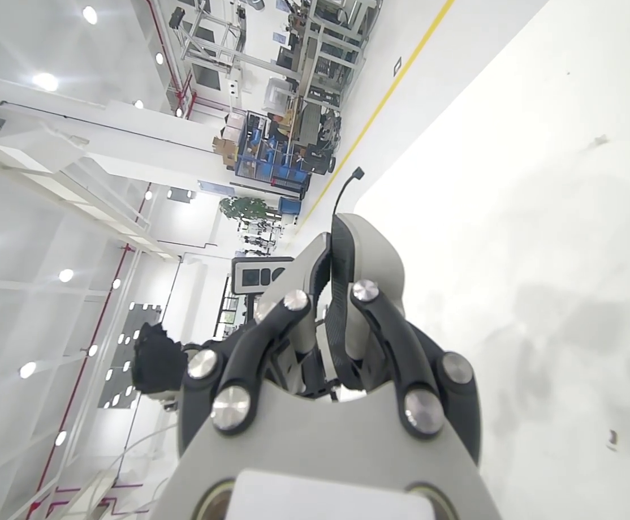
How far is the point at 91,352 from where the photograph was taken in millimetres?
6245

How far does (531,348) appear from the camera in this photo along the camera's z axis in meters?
0.212

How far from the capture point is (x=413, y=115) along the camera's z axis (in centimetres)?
168.0

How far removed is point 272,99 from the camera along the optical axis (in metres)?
3.693

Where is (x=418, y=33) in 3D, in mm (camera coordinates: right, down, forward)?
(823, -1793, 1742)

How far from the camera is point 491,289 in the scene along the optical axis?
0.254m

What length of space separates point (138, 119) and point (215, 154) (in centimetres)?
144.3

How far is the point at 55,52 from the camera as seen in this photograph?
422.7 centimetres

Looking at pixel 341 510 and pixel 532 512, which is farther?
pixel 532 512

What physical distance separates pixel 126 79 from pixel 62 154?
255.3cm

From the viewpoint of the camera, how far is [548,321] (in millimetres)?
201

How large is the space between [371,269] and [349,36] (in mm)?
4045

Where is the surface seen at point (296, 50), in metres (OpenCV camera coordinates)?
(-0.268, -3.107, 3.383)

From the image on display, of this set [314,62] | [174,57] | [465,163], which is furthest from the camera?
[174,57]

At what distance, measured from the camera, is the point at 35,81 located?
4.111 meters

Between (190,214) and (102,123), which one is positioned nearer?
(102,123)

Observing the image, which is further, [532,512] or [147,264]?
[147,264]

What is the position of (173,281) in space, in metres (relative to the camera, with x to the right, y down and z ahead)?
(-3.638, 0.496, 6.899)

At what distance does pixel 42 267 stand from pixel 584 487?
23.391ft

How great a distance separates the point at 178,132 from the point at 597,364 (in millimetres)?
5965

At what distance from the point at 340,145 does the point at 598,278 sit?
3.735 m

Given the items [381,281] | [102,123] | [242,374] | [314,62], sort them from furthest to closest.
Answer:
[102,123] > [314,62] > [381,281] > [242,374]

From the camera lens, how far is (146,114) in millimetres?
4646
